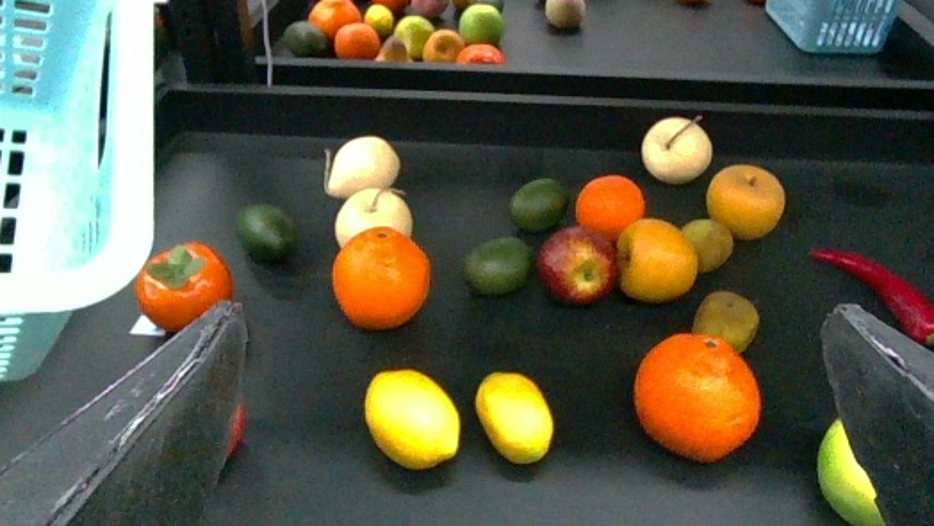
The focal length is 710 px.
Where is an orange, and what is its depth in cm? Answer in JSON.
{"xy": [378, 279], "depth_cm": 68.1}
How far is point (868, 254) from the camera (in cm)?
82.3
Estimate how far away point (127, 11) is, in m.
0.349
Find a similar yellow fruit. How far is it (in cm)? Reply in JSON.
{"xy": [412, 416], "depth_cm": 56.6}
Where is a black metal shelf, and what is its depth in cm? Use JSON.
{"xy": [294, 485], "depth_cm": 57.2}
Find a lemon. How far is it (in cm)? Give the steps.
Pixel: (516, 416)
Edges: (493, 373), (537, 460)
Apparent size = sqrt((537 - 493)^2 + (460 - 373)^2) = 97 px
Physical size: about 8.0 cm
Distance = focal length * physical size / apparent size = 710 * 8.0 / 97 = 58.6 cm
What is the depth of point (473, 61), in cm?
125.9
